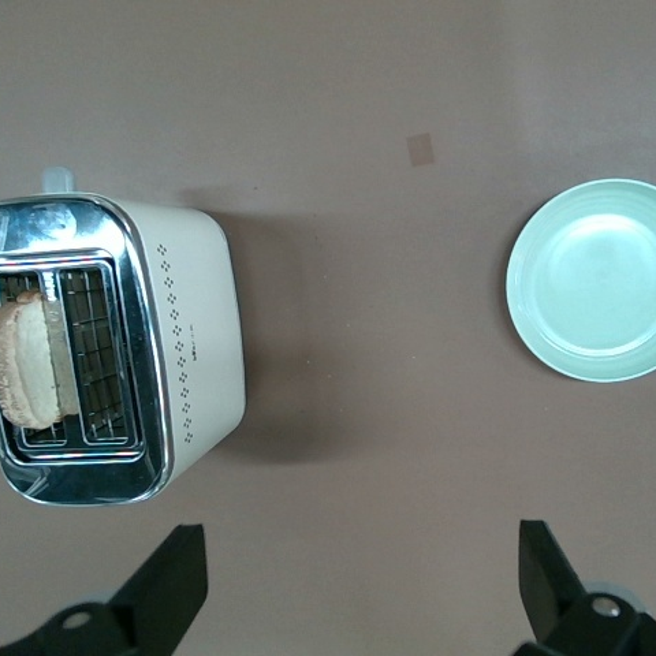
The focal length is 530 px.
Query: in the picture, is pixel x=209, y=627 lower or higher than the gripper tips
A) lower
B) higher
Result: A
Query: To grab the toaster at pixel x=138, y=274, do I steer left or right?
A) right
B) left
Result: B
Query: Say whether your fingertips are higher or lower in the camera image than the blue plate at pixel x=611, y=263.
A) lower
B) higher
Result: A
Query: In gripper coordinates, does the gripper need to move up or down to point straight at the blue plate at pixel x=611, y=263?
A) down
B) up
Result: B
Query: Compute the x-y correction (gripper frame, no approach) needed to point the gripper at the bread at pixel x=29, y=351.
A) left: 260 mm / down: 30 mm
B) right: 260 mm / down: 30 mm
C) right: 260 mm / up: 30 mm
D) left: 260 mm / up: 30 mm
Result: D
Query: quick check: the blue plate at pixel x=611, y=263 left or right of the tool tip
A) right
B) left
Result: A
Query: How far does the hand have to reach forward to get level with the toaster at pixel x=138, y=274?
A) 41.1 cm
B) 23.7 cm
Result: B
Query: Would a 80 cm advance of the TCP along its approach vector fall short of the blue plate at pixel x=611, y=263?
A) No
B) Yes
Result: A
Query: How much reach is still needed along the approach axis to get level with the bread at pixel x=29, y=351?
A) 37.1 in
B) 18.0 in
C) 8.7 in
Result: C
